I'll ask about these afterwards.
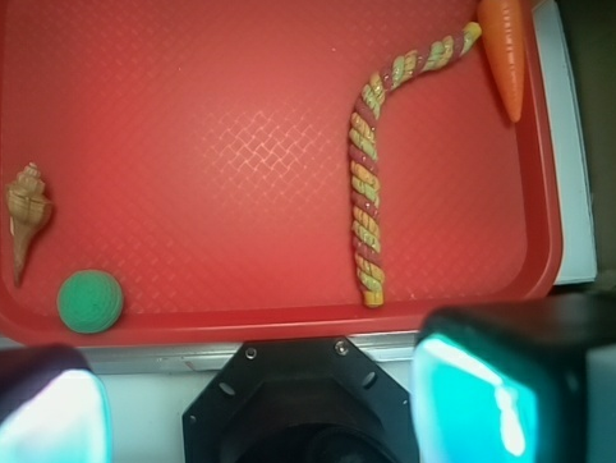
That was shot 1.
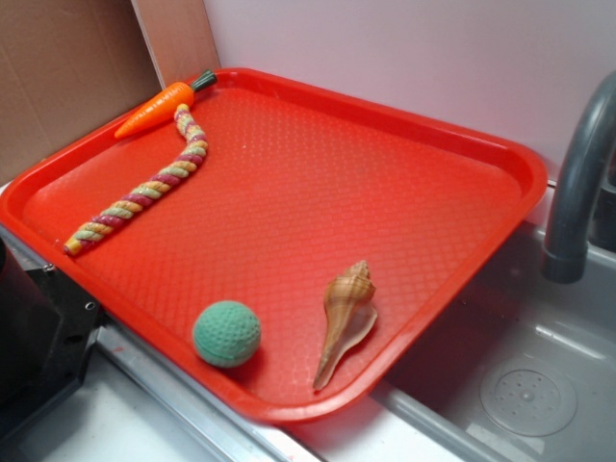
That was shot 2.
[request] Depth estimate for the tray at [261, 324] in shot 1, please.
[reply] Estimated at 26.9 centimetres.
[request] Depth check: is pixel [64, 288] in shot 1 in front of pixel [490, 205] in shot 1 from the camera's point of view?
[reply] yes
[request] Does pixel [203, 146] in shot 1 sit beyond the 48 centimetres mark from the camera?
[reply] no
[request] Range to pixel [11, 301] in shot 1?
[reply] About 25.9 centimetres.
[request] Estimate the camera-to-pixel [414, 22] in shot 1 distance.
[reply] Pixel [414, 22] in shot 1 sits about 30.4 centimetres away.
